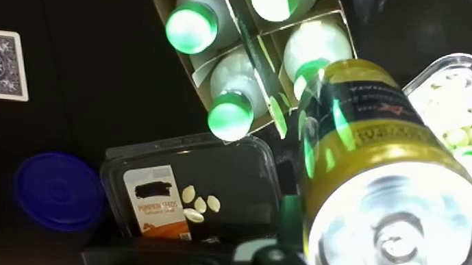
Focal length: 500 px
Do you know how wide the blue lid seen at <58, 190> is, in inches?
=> 3.6 in.
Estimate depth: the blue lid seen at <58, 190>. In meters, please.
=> 0.517 m.
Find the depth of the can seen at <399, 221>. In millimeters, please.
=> 144 mm.
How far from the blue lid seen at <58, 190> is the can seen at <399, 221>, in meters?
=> 0.465 m.
